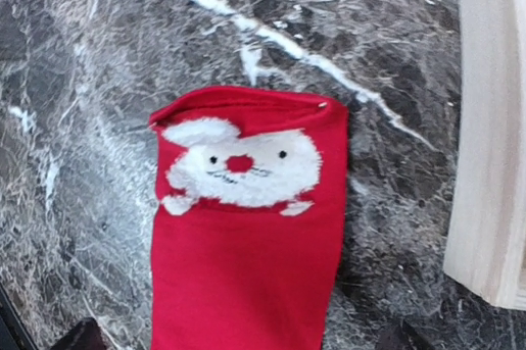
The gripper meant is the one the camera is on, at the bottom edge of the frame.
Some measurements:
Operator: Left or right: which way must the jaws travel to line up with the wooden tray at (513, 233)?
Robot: right
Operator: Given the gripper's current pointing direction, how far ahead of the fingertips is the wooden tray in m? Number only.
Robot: 0.014
